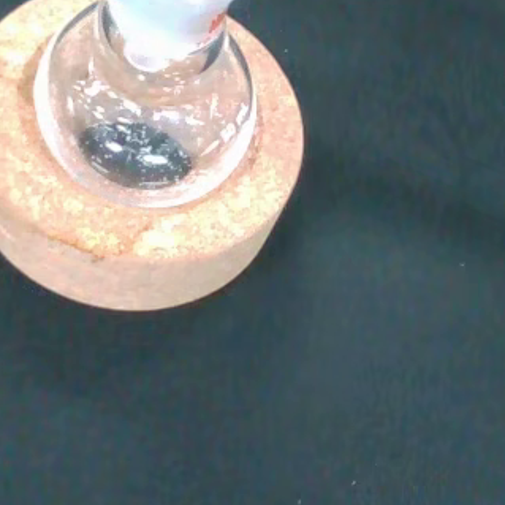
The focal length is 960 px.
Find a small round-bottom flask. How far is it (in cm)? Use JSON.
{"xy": [146, 105], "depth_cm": 21.3}
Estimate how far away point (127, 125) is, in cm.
21.5
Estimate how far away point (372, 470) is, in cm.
24.1
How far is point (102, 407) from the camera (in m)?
0.23
